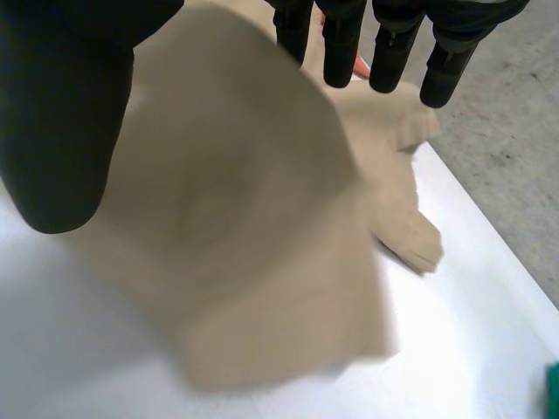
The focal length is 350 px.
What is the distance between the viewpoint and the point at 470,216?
0.474 m

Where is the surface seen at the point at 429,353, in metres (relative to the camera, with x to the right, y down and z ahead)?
(0.109, 0.105, 0.244)

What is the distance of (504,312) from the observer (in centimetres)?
34.1

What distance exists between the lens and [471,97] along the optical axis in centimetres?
54.3

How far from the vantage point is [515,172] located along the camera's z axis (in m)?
0.520

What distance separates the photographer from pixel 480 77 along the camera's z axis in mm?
531

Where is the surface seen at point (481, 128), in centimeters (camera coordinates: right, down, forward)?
(32.5, -12.3, 54.0)

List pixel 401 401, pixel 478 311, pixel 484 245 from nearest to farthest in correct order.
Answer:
pixel 401 401 → pixel 478 311 → pixel 484 245

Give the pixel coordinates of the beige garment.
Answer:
(253, 244)

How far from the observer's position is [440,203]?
41.9 centimetres

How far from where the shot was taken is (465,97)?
1.799 feet

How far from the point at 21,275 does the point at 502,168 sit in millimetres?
606

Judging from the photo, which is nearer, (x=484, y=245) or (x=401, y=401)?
(x=401, y=401)

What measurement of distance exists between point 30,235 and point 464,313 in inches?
12.42

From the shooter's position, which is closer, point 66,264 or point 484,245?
point 66,264

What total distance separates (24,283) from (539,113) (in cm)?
62.1

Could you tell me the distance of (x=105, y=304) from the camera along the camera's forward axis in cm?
15.6

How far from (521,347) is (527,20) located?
1.470ft
